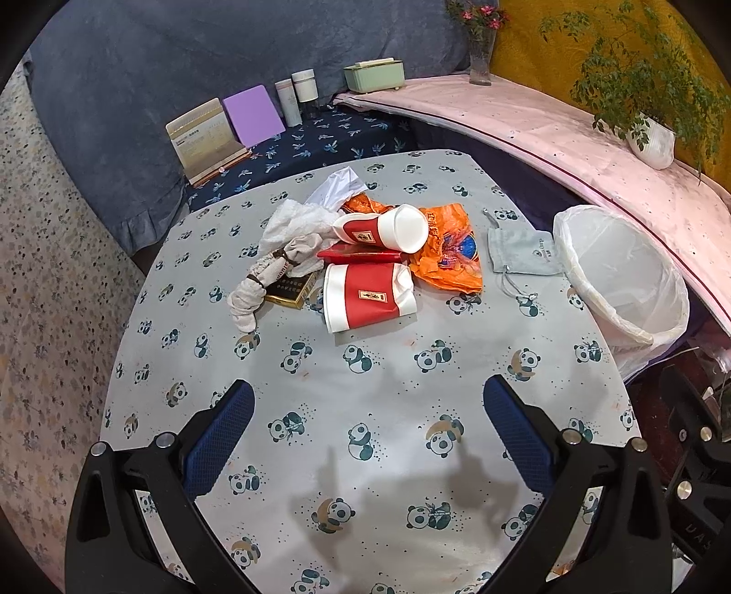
The depth of the spot at (331,472) is 21 centimeters.
Comparing the spot at (206,255) with the spot at (394,498), the object at greater depth is the spot at (206,255).
The segment joining the spot at (362,304) and the spot at (394,498) has a length of 18 centimeters.
